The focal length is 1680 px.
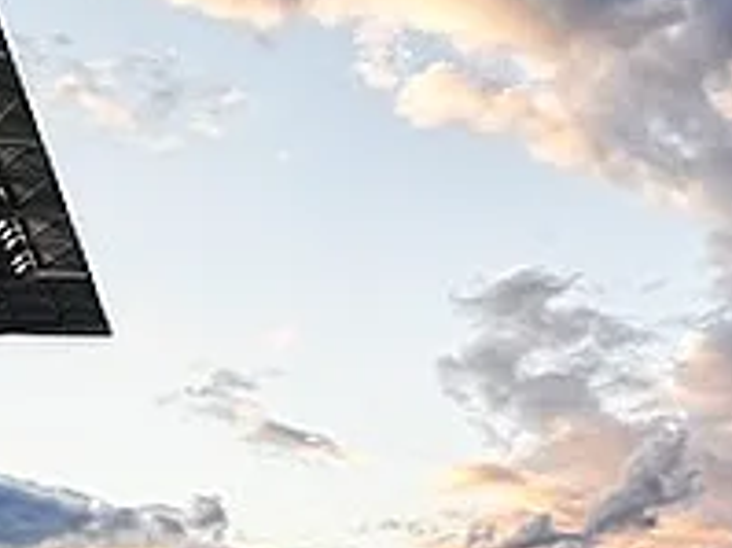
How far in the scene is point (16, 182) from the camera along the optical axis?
2519 cm

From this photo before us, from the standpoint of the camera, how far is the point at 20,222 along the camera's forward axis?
2641cm

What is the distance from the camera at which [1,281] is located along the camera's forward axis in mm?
27649

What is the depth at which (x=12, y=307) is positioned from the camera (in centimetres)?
2943

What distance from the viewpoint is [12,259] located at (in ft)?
90.1
